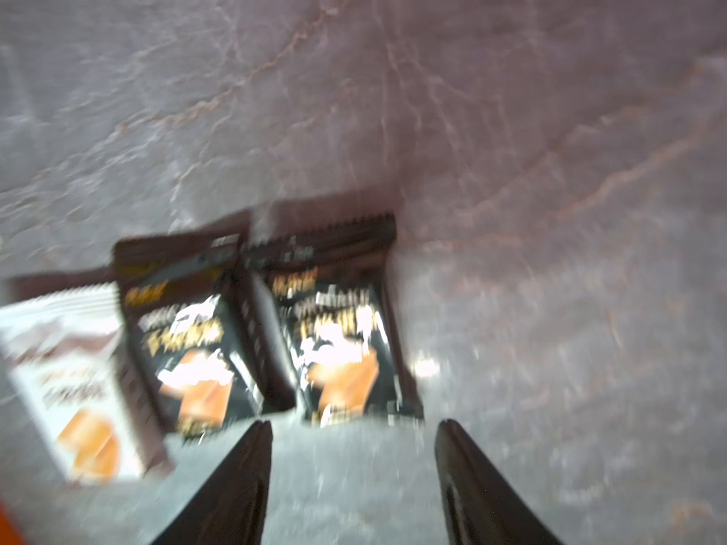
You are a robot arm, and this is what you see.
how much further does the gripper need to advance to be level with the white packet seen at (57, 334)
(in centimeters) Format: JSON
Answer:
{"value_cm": 3.7}
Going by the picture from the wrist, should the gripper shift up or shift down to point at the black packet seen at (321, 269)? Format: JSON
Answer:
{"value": "up"}
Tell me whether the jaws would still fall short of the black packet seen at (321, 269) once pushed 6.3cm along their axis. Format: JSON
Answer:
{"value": false}
